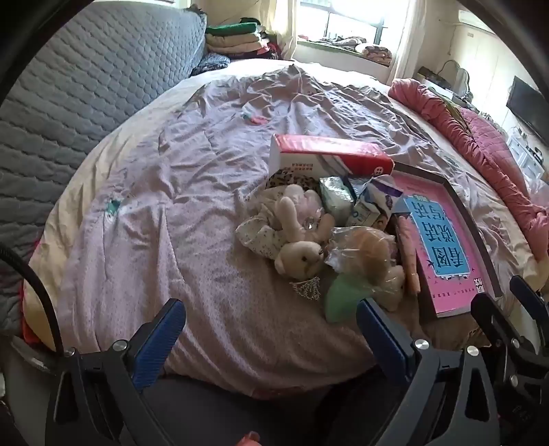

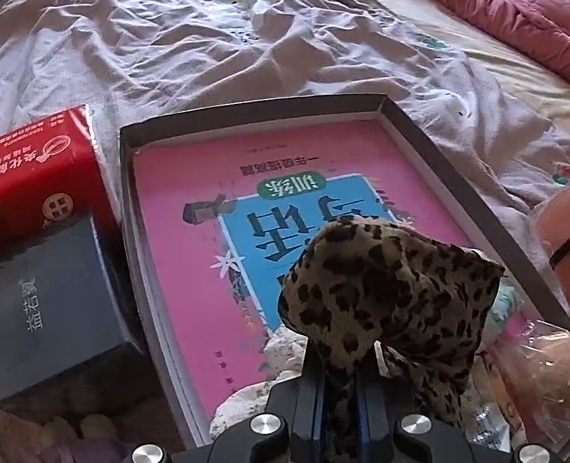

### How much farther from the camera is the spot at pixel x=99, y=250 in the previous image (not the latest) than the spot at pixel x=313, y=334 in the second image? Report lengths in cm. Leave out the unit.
11

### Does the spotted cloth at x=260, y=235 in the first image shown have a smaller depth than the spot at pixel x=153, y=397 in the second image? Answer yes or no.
No

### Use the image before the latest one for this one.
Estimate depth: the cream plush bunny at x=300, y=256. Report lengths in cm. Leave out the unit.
20

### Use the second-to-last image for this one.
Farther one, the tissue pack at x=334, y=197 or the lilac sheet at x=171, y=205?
lilac sheet

